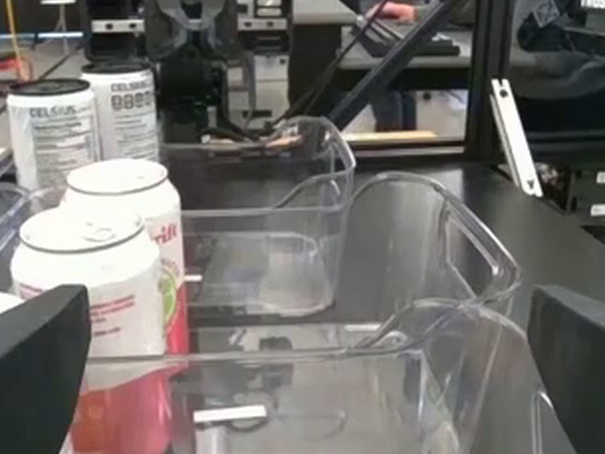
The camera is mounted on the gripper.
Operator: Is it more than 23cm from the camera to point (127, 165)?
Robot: yes
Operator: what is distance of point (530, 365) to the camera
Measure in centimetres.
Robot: ~27.5cm
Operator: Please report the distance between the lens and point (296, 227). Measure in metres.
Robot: ~0.452m
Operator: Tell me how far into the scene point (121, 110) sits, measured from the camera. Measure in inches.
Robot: ~16.2in
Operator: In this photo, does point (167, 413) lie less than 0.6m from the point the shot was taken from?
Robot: yes
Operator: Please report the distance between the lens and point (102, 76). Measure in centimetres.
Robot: ~41.9cm
